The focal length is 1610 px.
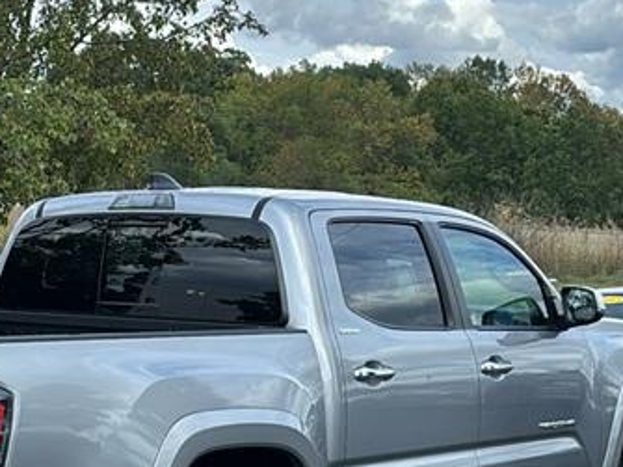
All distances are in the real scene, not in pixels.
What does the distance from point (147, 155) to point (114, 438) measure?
50.8ft

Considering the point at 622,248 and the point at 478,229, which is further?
the point at 622,248

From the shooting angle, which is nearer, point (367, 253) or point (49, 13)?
point (367, 253)

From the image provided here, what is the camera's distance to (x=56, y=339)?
4968 millimetres

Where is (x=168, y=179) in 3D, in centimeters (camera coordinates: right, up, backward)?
(-61, 23, -684)

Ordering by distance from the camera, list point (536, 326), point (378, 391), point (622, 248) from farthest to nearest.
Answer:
point (622, 248)
point (536, 326)
point (378, 391)

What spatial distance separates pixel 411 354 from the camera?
648 cm

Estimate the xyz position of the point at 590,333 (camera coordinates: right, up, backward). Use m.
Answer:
(1.32, -0.48, -7.87)

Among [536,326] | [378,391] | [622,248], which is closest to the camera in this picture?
[378,391]

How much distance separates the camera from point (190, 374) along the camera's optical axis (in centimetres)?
536

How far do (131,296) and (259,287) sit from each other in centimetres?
65

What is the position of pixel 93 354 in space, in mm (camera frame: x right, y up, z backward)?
(-687, -382, -5058)

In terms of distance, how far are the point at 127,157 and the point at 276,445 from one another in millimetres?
14100

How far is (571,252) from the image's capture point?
36.6 m

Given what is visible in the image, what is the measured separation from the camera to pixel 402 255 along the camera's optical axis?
684cm

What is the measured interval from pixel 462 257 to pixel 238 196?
129cm

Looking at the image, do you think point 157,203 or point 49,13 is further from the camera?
point 49,13

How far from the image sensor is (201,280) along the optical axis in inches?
253

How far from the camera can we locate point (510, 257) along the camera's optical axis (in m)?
7.62

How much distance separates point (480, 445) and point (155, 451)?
84.7 inches

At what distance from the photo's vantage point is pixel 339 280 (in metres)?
6.34

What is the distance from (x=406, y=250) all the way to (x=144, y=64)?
13932 mm

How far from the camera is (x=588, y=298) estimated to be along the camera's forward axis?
775 cm
